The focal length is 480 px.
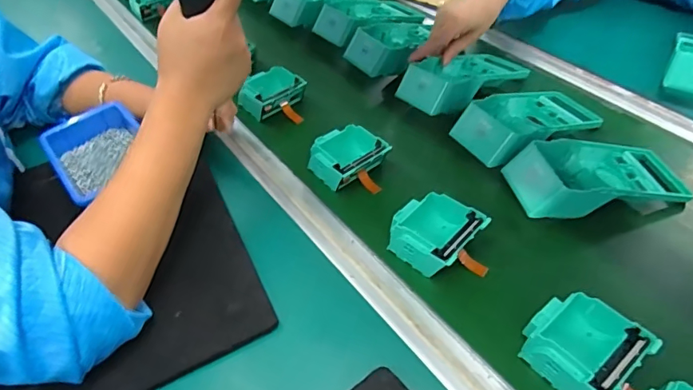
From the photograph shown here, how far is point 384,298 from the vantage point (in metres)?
0.442

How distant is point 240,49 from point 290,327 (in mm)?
264

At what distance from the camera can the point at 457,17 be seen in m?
0.632

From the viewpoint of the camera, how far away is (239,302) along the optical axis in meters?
0.445

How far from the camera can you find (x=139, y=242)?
40.5cm

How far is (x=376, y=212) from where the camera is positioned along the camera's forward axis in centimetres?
52.5

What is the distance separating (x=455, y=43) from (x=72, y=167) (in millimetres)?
510

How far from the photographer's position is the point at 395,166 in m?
0.572

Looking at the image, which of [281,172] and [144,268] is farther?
[281,172]

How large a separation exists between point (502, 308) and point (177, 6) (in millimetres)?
408

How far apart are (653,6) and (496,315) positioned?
0.737 meters

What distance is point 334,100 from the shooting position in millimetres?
704

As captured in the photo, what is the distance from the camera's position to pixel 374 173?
0.566m

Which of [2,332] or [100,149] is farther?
[100,149]

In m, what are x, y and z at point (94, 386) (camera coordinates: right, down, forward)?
(-0.211, 0.160, 0.399)

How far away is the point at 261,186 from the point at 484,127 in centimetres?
26.5

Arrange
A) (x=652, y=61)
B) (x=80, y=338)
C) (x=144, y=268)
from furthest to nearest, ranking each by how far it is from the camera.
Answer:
(x=652, y=61) > (x=144, y=268) > (x=80, y=338)

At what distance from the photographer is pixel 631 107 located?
2.050 ft

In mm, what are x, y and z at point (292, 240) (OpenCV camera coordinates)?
(-56, 47, 493)

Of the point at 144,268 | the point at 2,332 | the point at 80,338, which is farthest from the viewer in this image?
the point at 144,268

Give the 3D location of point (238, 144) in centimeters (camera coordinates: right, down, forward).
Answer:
(-13.8, -6.5, 60.8)

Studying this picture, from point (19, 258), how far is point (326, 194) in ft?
0.974

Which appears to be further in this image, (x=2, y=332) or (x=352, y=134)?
(x=352, y=134)
